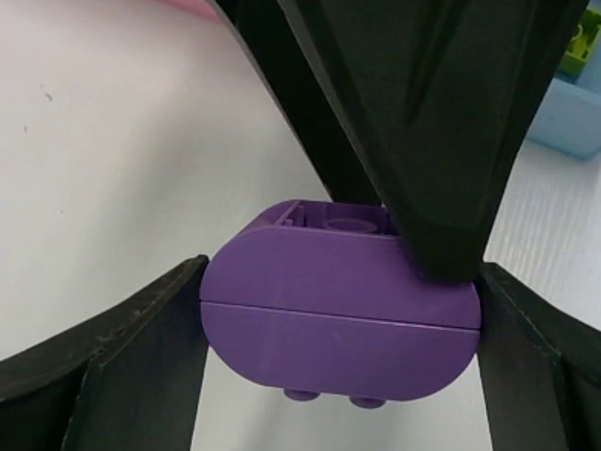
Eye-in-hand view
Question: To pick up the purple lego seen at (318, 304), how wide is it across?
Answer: 2.4 inches wide.

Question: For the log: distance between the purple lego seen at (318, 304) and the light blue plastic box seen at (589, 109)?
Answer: 7.8 inches

